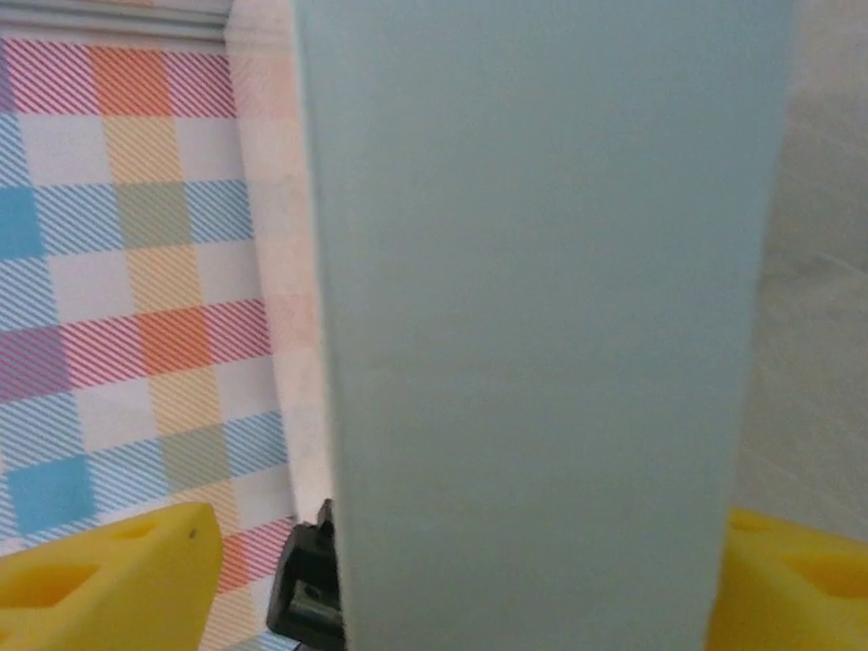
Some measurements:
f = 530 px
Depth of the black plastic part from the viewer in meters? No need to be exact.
Approx. 0.17m.
